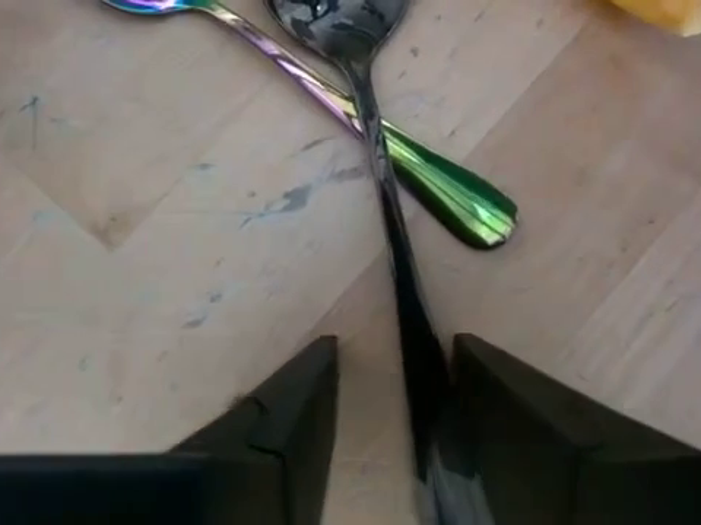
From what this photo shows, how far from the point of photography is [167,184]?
4.17 inches

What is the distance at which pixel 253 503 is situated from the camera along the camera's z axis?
47 mm

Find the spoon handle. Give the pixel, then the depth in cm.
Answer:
(396,250), 10.5 cm

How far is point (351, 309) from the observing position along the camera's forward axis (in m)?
0.10

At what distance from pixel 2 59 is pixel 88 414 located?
8.4 cm

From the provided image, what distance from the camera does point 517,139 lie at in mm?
105

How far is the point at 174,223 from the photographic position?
106 mm

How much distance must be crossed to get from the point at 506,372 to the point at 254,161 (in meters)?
0.07

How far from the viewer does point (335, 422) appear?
0.331ft

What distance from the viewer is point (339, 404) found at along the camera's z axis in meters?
0.10

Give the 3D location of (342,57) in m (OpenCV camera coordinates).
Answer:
(-0.002, -0.045, 0.105)

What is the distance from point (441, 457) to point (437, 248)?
0.05 m

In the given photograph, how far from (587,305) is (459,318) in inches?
1.13

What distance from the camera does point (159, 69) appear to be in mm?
106

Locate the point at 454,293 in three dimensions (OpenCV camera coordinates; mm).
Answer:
(23, 7, 105)
